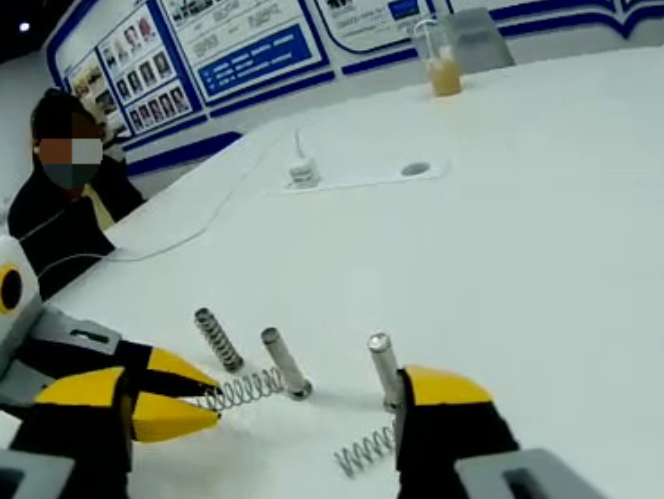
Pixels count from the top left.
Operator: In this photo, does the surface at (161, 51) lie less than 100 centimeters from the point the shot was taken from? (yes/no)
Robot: no
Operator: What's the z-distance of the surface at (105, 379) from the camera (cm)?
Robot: 9.0 centimeters
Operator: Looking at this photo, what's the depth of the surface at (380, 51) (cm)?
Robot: 201.2 centimeters
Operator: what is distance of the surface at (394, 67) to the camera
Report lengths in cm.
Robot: 204.5 centimeters
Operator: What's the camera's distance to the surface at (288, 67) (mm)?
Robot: 2312 millimeters
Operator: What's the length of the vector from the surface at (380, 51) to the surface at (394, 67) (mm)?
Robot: 129 millimeters
